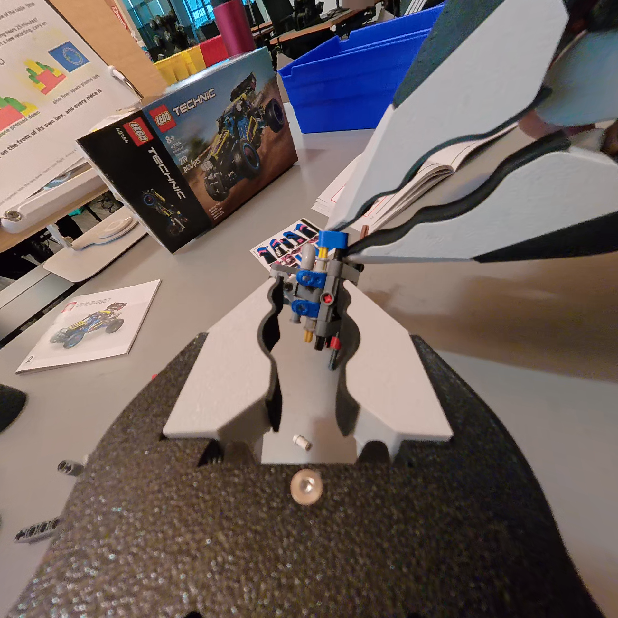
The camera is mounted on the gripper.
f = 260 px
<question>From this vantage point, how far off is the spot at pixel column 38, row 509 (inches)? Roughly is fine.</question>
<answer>It's about 7 inches away.</answer>
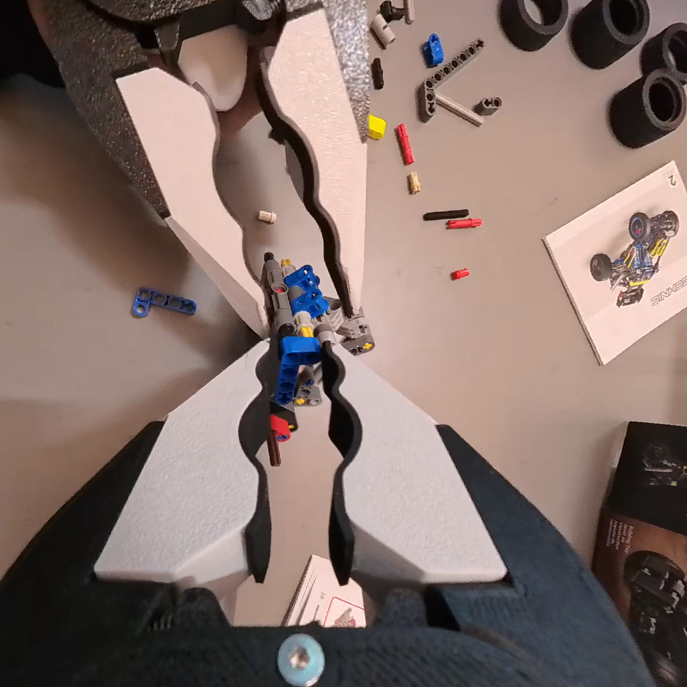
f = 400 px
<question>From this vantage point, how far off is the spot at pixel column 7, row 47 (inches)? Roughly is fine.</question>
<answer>It's about 7 inches away.</answer>
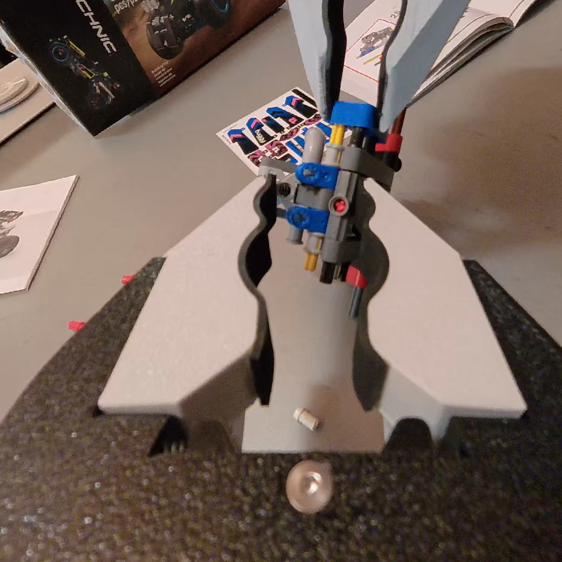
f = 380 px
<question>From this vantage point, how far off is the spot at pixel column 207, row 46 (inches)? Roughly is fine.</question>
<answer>It's about 14 inches away.</answer>
